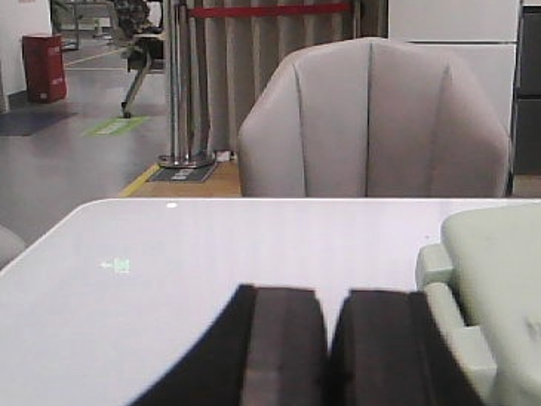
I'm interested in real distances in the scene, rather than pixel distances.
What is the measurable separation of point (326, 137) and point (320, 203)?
1.544 ft

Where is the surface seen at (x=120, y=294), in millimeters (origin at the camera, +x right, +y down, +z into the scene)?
(-136, 83, 685)

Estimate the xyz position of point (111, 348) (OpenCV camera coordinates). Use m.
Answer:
(-0.123, 0.114, 0.590)

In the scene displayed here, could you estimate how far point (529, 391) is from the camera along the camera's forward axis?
1.107 feet

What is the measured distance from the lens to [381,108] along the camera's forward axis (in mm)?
1379

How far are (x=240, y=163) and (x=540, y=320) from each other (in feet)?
3.148

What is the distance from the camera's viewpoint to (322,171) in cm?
137.9

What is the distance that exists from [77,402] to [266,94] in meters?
0.906

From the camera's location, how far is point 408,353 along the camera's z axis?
0.302ft

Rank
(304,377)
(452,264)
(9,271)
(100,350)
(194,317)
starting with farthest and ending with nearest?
(9,271) → (194,317) → (100,350) → (452,264) → (304,377)

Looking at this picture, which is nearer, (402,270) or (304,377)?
(304,377)

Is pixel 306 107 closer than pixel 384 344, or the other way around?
pixel 384 344

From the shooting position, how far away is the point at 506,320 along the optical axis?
0.391 m

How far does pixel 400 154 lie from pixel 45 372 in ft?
3.041

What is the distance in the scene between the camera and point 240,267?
0.735 meters

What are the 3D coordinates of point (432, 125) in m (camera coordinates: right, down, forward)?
(0.301, -0.145, 1.332)

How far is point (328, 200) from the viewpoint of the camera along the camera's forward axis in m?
0.940

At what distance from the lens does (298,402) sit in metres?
0.084

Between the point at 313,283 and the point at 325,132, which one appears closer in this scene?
the point at 313,283

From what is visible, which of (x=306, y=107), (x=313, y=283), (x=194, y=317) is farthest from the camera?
(x=306, y=107)

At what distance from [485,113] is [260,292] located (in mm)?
1236

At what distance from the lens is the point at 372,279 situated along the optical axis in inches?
27.37

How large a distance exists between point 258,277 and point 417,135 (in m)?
0.725
